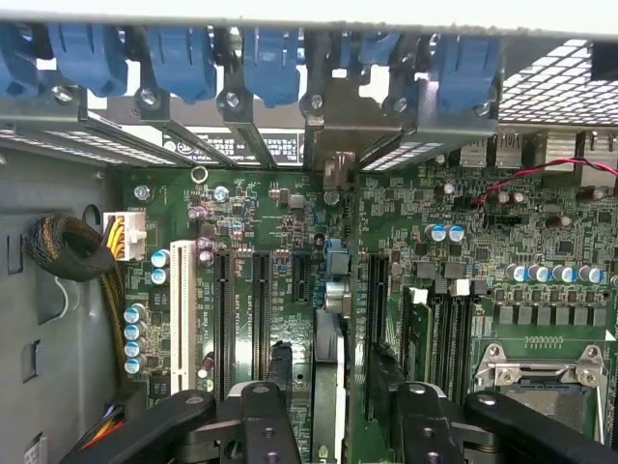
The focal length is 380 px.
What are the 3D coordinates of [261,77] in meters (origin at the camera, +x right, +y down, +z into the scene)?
(-0.010, -0.033, 0.080)

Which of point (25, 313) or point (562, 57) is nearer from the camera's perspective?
point (562, 57)

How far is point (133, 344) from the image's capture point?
19.6 cm

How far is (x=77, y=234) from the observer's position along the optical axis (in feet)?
0.510

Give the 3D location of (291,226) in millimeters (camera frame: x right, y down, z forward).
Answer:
(-9, -5, 203)

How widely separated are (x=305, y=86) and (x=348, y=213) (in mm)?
115

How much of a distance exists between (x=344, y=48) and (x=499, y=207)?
0.500 feet

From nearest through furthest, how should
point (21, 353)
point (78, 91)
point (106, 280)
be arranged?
point (78, 91) → point (21, 353) → point (106, 280)

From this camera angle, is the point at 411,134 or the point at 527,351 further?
the point at 527,351

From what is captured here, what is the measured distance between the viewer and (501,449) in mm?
88

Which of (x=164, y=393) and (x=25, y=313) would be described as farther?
(x=164, y=393)

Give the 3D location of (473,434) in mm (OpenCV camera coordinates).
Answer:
(40, 48, 91)

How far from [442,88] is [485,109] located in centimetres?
1.5

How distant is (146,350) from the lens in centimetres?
20.4

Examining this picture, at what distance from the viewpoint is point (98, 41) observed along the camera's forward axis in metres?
0.077

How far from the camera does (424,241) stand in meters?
0.205

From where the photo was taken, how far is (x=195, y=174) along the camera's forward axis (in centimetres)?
19.9

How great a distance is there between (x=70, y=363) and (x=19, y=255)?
0.193 ft

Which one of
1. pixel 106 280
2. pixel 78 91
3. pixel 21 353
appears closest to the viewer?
pixel 78 91

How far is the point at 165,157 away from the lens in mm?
163

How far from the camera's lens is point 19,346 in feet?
0.458

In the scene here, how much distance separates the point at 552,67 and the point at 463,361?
155 mm

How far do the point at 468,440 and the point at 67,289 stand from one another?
15.9 cm
